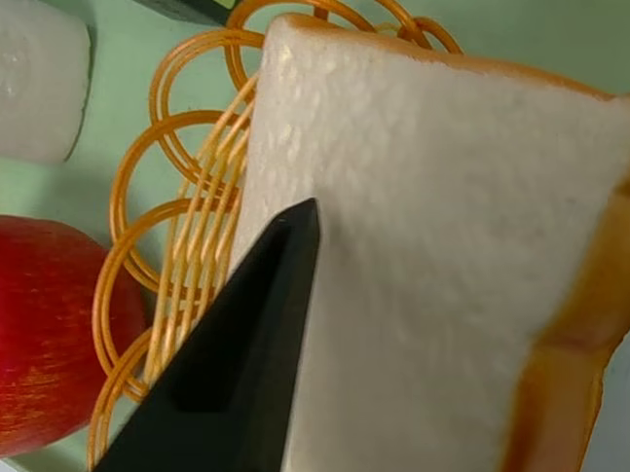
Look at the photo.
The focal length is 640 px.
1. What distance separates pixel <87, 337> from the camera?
The camera is 20.7 cm from pixel <87, 337>.
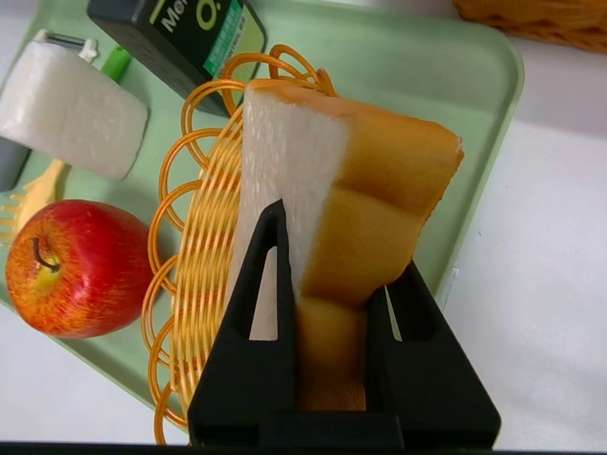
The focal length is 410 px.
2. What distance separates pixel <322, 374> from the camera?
The camera is 9.7 cm from pixel <322, 374>.
